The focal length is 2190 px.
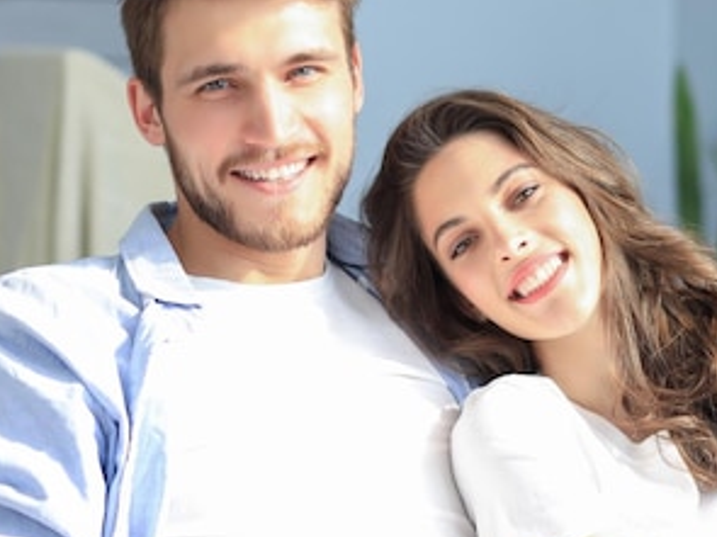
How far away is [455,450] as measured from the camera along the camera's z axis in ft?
6.67

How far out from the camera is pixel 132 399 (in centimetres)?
199

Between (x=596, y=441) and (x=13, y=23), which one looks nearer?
(x=596, y=441)

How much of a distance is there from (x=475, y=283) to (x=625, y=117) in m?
3.74

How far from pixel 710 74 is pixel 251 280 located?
12.7 ft

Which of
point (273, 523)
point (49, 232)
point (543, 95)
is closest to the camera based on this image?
point (273, 523)

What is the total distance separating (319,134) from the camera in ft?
7.06

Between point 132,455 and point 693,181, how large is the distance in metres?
3.78

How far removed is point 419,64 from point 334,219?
2929 millimetres

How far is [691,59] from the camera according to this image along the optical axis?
589 cm

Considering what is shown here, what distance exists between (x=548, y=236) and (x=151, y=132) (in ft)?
1.38

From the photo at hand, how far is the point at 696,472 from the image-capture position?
6.66 ft

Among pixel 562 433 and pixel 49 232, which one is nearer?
pixel 562 433

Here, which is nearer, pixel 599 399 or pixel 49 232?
pixel 599 399

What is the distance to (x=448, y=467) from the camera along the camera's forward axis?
2.09m

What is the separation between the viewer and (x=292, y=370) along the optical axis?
211cm

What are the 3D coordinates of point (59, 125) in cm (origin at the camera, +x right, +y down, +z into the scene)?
(-58, -28, 429)

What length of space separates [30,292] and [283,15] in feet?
1.19

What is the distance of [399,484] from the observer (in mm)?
2043

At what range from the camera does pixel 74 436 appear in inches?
75.5

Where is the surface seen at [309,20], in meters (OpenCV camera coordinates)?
(-0.05, -0.24, 2.15)

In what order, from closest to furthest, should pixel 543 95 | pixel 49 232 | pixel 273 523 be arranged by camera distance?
pixel 273 523, pixel 49 232, pixel 543 95

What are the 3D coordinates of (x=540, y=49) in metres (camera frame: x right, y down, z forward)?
(0.46, -0.55, 5.55)
